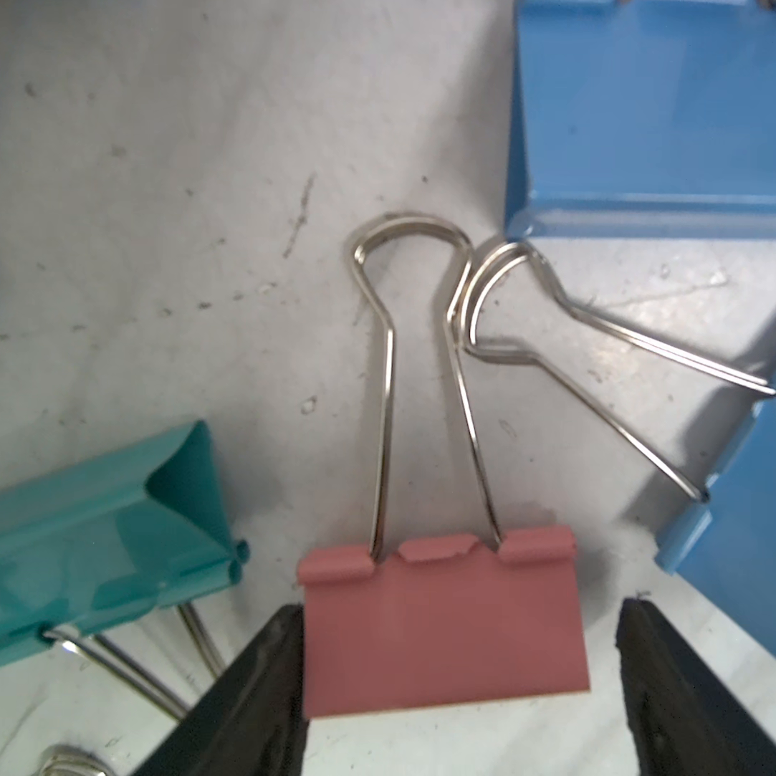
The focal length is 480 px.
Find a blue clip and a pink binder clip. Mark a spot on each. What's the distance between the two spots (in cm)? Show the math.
Blue clip: pixel (703, 115), depth ~ 6.1 cm
Pink binder clip: pixel (451, 622), depth ~ 8.2 cm
Difference in the image plane ~ 7.8 cm
Depth difference = 8.2 - 6.1 = 2.1 cm
Straight-line distance = sqrt(difference in the image plane**2 + depth difference**2) = sqrt(7.8**2 + 2.1**2) = 8.1 cm
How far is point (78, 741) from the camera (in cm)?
10.6
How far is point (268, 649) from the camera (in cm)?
7.6
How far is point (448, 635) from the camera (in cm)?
8.2
